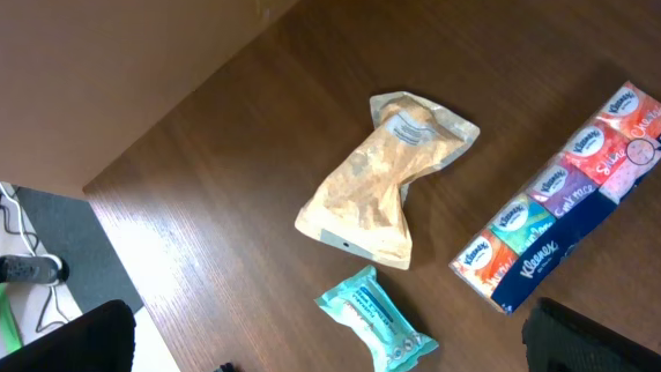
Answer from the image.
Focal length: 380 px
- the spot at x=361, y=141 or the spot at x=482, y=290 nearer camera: the spot at x=482, y=290
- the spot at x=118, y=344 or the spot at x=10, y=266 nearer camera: the spot at x=118, y=344
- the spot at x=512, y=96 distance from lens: 0.46 metres
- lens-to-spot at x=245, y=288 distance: 0.48 metres
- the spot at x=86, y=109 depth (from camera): 0.49 metres
